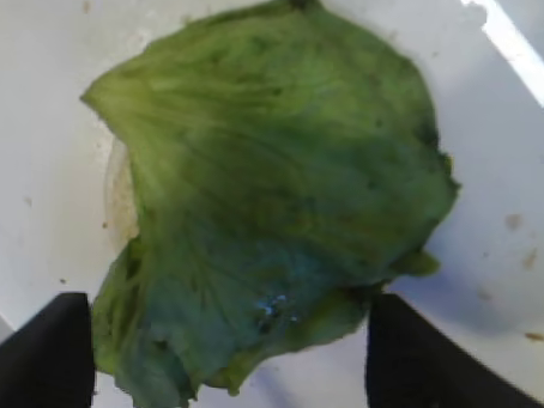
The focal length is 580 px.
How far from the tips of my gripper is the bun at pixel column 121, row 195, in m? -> ~0.073 metres
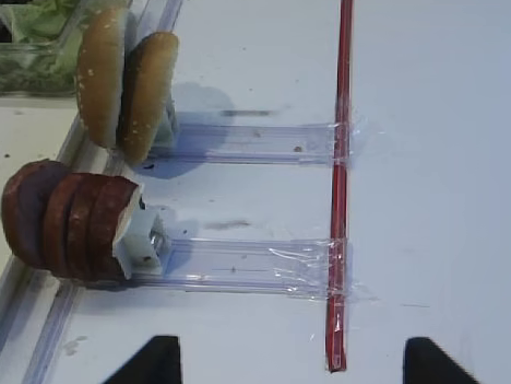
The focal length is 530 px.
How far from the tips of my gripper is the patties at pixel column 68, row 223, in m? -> ~0.218 metres
